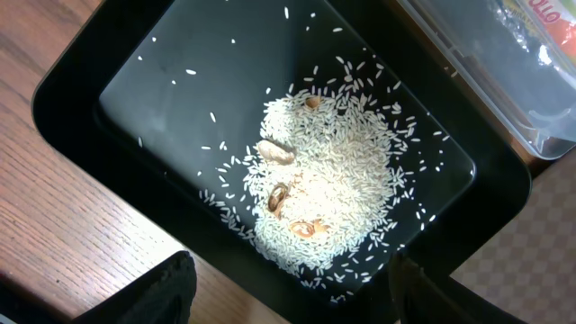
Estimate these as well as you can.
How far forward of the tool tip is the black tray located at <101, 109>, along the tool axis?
About 0.124 m.
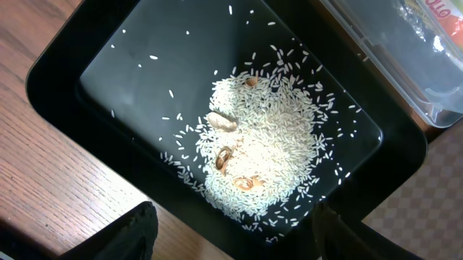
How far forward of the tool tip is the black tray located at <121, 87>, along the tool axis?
About 0.126 m.
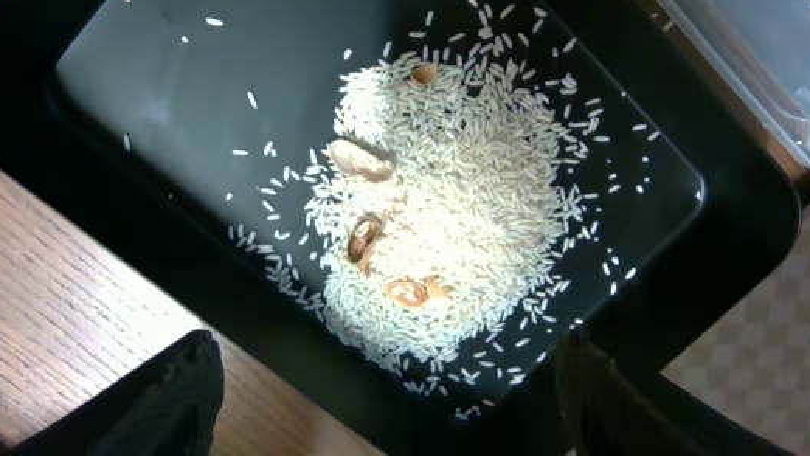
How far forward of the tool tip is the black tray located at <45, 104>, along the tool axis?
About 0.121 m.
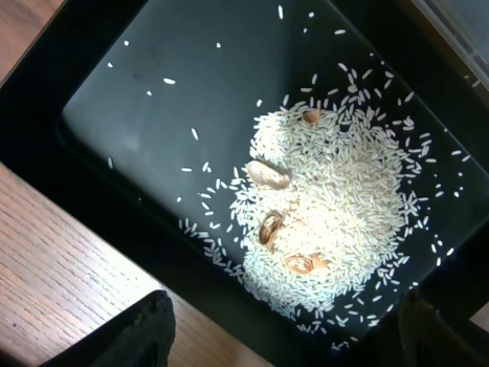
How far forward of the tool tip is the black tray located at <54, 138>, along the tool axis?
About 0.120 m.
